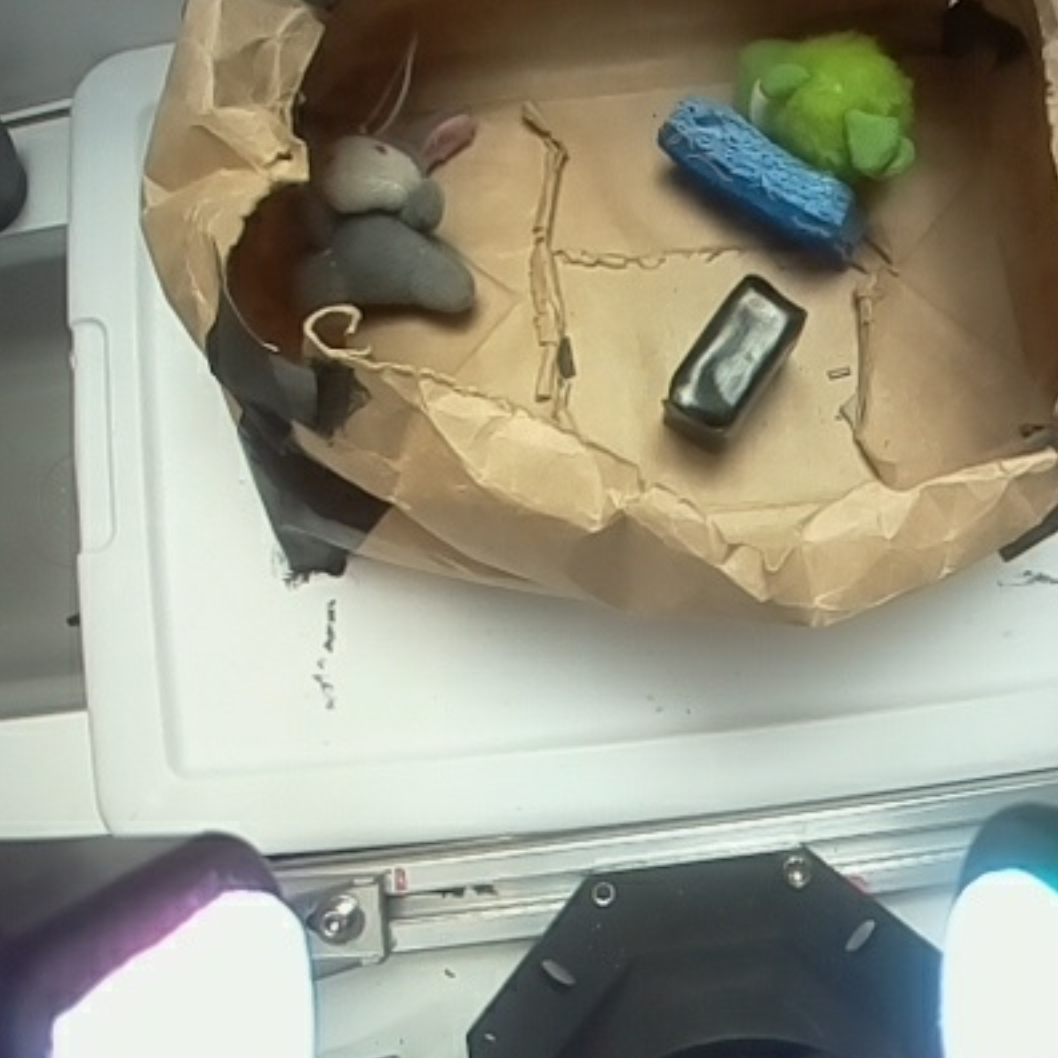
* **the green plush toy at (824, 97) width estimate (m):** 0.050
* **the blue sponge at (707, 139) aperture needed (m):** 0.022
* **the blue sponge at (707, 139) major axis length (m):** 0.073
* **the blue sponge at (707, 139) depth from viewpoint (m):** 0.281
